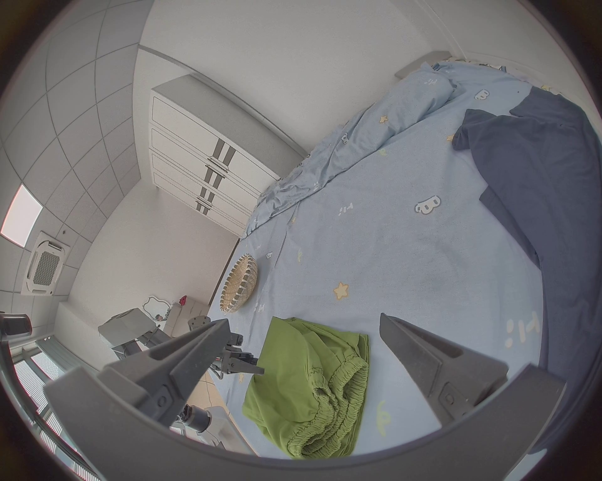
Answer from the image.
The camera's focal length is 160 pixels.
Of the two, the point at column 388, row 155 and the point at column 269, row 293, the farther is the point at column 269, row 293.
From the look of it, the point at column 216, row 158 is 1.35 metres from the camera.
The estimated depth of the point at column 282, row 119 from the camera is 1.38 metres.
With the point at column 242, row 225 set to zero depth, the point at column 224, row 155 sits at -1.01 metres.
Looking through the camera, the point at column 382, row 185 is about 0.38 metres away.
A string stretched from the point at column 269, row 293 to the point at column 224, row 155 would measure 1.37 metres.
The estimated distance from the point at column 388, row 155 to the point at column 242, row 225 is 2.21 metres.
